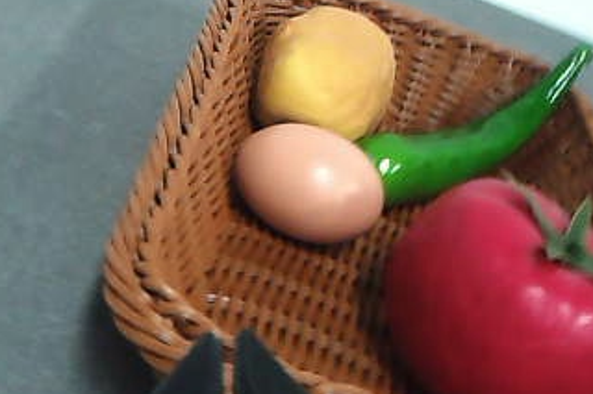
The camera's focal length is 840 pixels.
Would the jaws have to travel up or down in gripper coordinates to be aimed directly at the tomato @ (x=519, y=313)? For pointing at the tomato @ (x=519, y=313), the required vertical shift in the gripper frame is down.
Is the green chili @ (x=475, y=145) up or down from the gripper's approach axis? In the tool frame, pointing straight at the green chili @ (x=475, y=145) requires the gripper to move down.
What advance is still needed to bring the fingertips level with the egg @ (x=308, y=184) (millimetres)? Around 184 millimetres to go.
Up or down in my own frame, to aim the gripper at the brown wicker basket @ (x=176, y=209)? To aim directly at the brown wicker basket @ (x=176, y=209), the end effector must shift, in its own frame, down.
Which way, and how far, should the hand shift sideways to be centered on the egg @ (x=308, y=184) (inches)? Just about 1.1 inches right.
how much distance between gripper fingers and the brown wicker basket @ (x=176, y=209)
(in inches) About 5.1 inches.
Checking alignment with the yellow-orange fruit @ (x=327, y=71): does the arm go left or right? Right!
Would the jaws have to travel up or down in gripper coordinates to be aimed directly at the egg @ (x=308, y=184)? To aim directly at the egg @ (x=308, y=184), the end effector must shift, in its own frame, down.
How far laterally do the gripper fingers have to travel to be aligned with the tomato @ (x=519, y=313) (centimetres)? 8.4 centimetres right to line up with the tomato @ (x=519, y=313).
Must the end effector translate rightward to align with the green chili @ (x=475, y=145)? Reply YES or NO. YES.
